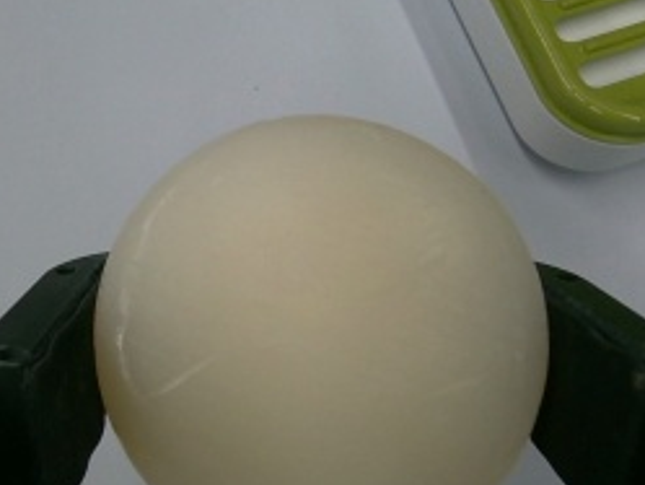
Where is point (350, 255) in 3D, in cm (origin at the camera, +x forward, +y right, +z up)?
(7.7, 0.4, -0.2)

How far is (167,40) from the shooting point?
0.198 m

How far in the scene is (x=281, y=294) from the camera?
0.247 feet

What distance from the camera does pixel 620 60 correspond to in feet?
0.628

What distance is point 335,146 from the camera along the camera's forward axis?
0.081 metres

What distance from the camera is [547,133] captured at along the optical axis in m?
0.167

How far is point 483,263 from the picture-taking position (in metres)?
0.080

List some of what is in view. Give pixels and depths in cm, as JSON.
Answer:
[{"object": "soap", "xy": [319, 330], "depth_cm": 7.5}]

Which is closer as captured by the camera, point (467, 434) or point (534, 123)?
point (467, 434)

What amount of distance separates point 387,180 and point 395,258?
0.011 meters

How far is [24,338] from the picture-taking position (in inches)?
2.61

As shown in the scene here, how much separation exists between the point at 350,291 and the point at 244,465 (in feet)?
0.089

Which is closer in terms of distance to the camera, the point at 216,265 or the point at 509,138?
the point at 216,265

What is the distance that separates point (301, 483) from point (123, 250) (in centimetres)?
4.0

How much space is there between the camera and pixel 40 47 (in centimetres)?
19.6

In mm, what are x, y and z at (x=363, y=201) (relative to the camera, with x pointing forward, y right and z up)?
(78, 5, 6)

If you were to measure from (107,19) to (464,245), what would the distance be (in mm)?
176

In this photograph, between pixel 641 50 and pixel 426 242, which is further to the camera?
pixel 641 50
